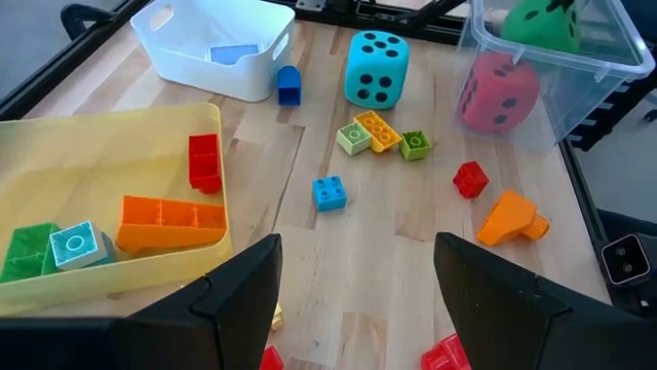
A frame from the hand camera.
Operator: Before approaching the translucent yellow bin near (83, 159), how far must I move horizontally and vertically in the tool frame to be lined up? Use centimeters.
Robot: 30.7 centimeters to the left, then 4.7 centimeters down
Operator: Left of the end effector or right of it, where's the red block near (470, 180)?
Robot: right
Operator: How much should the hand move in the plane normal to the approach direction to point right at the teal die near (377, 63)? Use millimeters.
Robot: 48 millimeters to the right, then 61 millimeters up
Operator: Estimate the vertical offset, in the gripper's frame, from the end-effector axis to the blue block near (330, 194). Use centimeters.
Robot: 7.9 centimeters down
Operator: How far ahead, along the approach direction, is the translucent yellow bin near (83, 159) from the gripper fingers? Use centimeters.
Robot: roughly 28.3 centimeters
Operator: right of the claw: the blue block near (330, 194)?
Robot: nope
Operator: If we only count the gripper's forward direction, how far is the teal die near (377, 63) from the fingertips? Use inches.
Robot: roughly 14.4 inches
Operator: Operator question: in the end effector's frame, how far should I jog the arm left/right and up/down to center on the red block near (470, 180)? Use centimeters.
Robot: 15.3 centimeters to the right, then 6.9 centimeters down
